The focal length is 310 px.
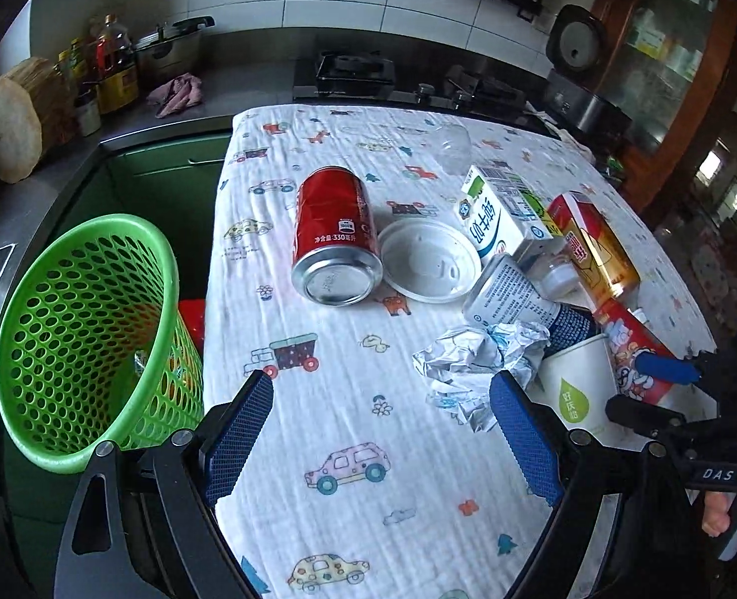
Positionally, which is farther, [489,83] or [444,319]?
[489,83]

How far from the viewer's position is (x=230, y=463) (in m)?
0.074

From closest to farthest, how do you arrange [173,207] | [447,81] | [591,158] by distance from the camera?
[173,207] < [591,158] < [447,81]

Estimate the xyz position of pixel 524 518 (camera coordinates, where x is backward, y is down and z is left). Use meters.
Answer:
(-0.158, 0.160, -0.110)

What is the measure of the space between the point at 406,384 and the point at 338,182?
0.164 m

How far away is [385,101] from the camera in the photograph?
55.4 centimetres

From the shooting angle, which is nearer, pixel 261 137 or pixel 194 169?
pixel 261 137

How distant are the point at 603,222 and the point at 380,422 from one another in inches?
12.81

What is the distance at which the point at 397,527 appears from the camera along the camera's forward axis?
0.503 ft

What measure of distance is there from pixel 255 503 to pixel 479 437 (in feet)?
0.519

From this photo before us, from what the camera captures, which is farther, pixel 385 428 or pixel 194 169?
pixel 194 169

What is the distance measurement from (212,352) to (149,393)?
59 mm

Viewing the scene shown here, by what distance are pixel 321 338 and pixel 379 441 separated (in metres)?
0.085

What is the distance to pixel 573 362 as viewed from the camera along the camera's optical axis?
175 millimetres

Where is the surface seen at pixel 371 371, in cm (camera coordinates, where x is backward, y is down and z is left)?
(-21.4, 5.1, -0.2)

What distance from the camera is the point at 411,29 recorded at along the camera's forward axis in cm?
73.5

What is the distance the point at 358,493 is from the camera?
0.540 feet

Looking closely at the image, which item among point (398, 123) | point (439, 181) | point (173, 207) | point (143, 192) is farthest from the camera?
point (173, 207)

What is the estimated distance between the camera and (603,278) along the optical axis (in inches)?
9.96

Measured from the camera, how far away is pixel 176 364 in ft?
0.757

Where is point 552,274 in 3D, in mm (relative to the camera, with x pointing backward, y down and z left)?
(-256, -23, -176)

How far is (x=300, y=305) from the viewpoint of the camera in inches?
9.31

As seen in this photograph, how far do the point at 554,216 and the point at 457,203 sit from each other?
0.412 feet
